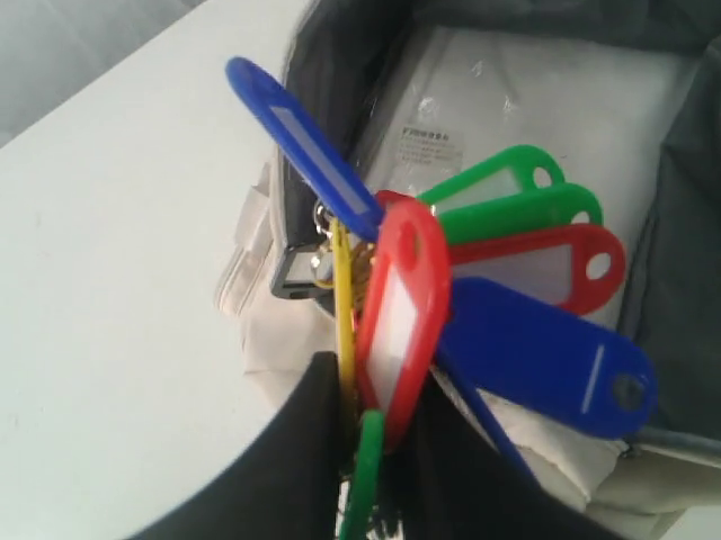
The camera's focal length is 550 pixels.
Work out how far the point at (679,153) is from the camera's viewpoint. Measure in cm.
Looks like 35 centimetres.
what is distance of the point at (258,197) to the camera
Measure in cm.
Depth: 37 centimetres.
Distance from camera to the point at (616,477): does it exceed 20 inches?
No
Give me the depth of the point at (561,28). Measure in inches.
The camera is 14 inches from the point at (561,28).
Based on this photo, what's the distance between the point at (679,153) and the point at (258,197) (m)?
approx 0.27 metres
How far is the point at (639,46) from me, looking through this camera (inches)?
Estimated at 14 inches.
